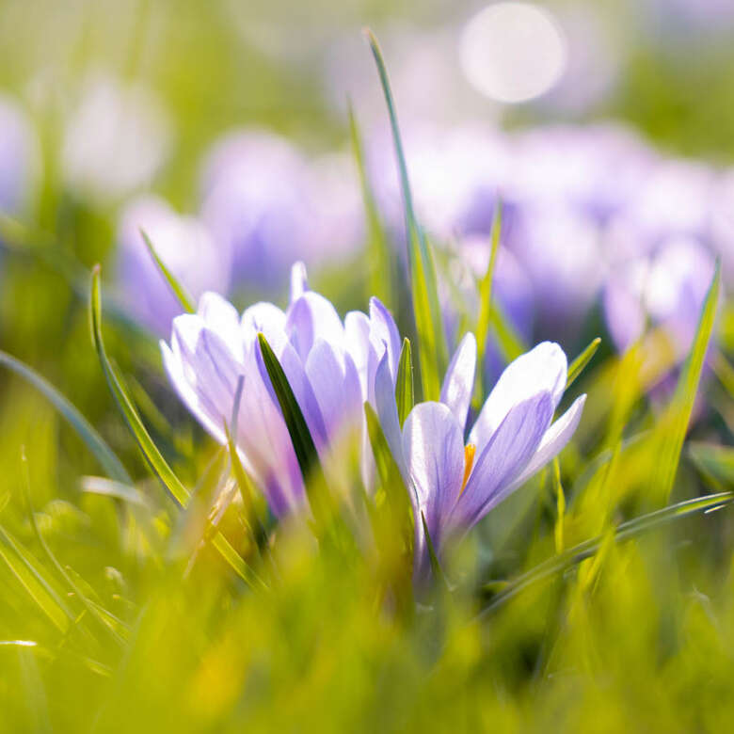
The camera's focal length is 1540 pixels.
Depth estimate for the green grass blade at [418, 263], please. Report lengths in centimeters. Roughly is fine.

About 37 cm from the camera.

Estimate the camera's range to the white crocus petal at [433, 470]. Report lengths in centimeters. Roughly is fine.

The depth is 32 cm.

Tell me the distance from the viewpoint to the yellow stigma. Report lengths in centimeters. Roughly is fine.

About 33 cm from the camera.

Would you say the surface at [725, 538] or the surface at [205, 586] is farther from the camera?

The surface at [725, 538] is more distant.

